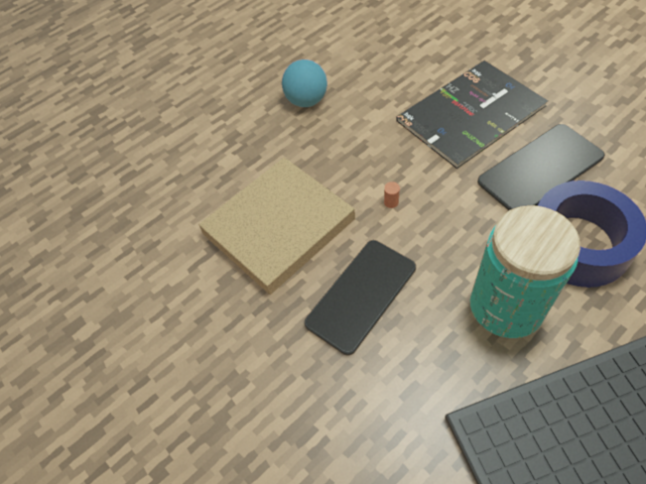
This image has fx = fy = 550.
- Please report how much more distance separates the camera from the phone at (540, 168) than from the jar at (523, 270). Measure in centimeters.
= 22.5
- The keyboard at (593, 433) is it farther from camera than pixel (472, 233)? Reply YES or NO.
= NO.
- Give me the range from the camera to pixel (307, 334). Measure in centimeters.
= 61.9
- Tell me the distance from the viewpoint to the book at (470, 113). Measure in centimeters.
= 77.1
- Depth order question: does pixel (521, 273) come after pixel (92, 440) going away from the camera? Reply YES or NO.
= NO.
